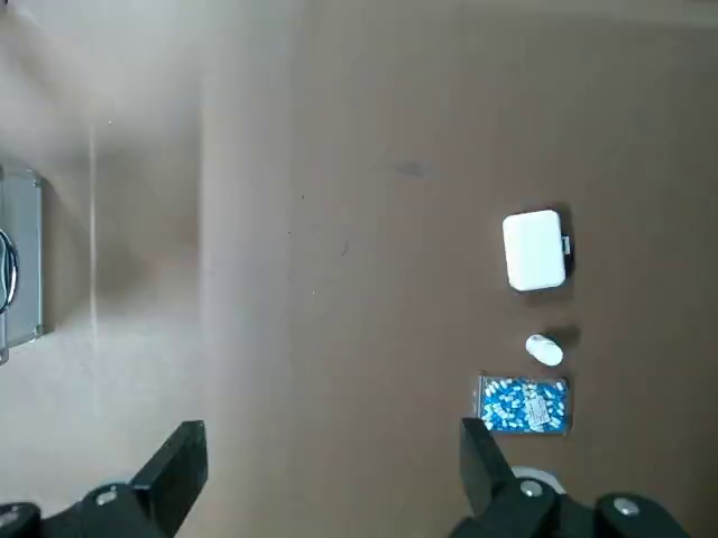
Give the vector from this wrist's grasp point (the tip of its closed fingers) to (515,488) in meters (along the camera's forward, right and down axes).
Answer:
(-0.059, 0.043, -0.006)

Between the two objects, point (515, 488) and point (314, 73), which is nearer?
point (515, 488)

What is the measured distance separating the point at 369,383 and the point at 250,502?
268 mm

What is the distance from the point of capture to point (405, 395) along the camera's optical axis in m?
0.66

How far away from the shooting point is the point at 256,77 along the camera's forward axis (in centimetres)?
61.8

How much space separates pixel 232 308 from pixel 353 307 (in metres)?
0.18

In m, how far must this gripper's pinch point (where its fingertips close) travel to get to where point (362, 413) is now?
0.53

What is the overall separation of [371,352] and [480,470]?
1.787 ft

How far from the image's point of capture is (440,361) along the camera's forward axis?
25.71 inches

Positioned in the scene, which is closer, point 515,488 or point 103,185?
point 515,488

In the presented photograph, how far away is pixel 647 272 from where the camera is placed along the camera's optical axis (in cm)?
63.8

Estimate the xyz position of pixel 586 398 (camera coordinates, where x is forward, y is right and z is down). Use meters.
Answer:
(0.656, 0.343, 0.194)

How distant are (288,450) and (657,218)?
0.65m

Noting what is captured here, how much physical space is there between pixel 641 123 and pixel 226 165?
0.60 m

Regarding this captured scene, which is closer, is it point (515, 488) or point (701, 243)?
point (515, 488)

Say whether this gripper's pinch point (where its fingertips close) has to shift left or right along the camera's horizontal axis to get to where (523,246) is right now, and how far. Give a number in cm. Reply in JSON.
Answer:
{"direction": "right", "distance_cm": 23.7}

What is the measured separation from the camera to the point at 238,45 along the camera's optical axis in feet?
2.02

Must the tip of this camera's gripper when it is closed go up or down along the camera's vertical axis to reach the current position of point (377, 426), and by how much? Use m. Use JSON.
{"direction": "down", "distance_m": 0.184}

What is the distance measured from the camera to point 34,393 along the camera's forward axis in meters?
0.66

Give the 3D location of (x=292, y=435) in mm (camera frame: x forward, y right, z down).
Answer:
(666, -105, 253)

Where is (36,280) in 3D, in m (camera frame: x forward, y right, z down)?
(0.632, -0.475, 0.014)

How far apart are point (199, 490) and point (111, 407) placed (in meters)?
0.64

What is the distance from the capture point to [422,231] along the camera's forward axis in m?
0.64

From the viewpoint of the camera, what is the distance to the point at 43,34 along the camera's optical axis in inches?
24.25

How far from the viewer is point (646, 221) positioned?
0.63 metres
